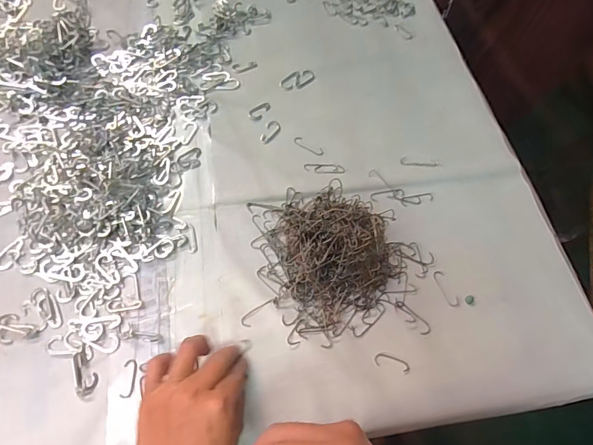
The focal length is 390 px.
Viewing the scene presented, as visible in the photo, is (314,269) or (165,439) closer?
(165,439)

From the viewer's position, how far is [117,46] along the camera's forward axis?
56.1 cm

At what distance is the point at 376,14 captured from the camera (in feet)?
2.107

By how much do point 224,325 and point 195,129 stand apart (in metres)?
0.260

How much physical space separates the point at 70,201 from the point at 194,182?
0.446ft

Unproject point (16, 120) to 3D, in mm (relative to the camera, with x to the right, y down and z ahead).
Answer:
(-354, -128, 489)

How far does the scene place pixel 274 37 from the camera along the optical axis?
60.2cm

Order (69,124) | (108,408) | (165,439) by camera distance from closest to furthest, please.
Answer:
1. (165,439)
2. (108,408)
3. (69,124)

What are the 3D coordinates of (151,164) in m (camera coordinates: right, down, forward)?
(-0.173, -0.069, 0.465)

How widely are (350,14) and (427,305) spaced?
1.579 ft

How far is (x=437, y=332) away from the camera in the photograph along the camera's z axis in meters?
0.407

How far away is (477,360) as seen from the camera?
39.8 cm

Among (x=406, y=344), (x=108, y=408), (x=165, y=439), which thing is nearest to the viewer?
(x=165, y=439)

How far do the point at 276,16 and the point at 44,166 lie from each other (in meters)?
0.406

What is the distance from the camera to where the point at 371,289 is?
1.362 feet

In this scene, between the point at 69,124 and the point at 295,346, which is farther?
the point at 69,124

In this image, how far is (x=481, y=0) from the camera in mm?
704

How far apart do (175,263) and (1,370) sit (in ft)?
0.607

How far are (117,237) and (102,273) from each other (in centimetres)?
4.1

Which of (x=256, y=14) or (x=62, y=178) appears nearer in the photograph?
(x=62, y=178)

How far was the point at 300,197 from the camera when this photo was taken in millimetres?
461

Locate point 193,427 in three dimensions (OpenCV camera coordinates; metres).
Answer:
(-0.075, 0.149, 0.277)

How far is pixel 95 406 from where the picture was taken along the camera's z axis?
1.131ft
